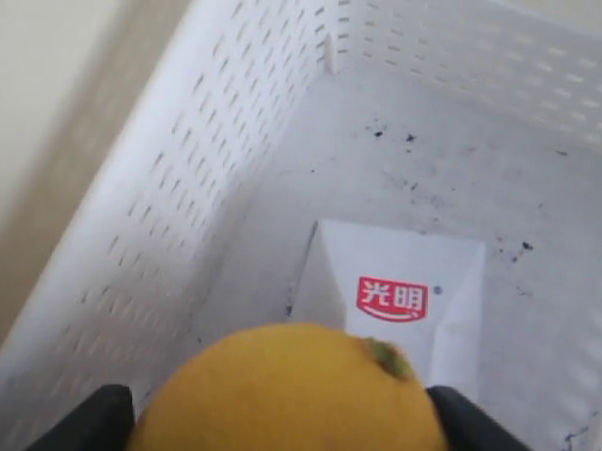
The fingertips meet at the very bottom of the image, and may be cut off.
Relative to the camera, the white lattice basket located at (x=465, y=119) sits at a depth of 20.1 cm.
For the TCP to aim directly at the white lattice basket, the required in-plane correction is 6.5 cm to the right and 4.9 cm up.
